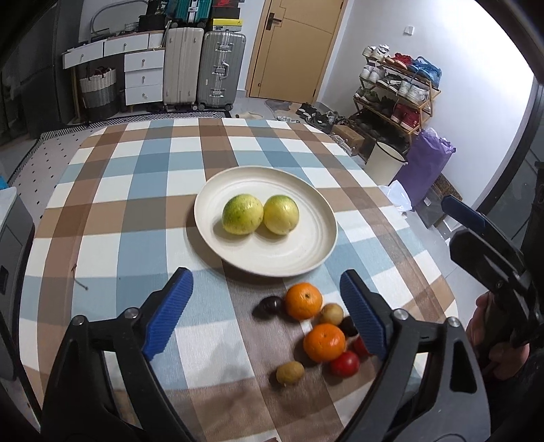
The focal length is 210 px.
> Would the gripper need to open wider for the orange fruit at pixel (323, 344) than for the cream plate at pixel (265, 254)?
No
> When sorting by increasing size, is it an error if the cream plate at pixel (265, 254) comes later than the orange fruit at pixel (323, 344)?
No
